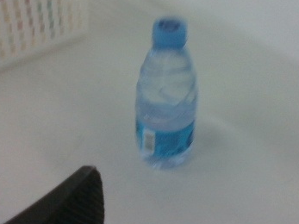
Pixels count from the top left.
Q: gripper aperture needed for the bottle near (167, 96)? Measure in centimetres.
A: I'd put it at 6.2 cm.
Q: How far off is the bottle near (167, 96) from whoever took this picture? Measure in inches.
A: 14.5 in, roughly.
